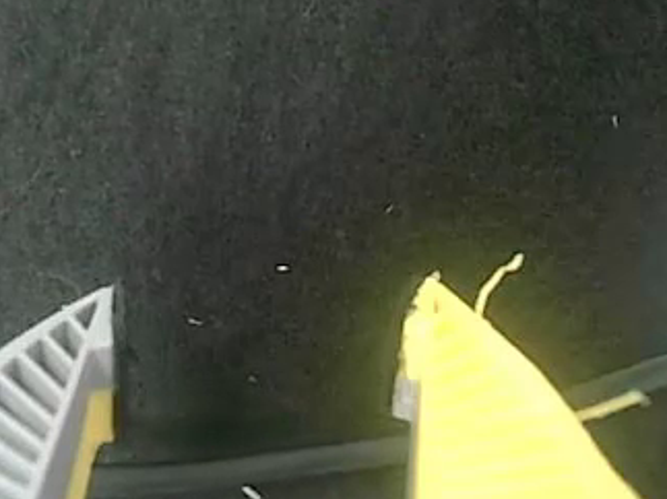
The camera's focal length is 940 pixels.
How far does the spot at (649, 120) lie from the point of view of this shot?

roughly 16.5 cm

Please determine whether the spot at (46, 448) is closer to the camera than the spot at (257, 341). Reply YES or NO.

YES

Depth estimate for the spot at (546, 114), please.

roughly 16.2 cm

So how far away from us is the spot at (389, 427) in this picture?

roughly 15.6 cm

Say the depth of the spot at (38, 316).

roughly 14.5 cm

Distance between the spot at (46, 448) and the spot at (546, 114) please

roughly 10.2 cm

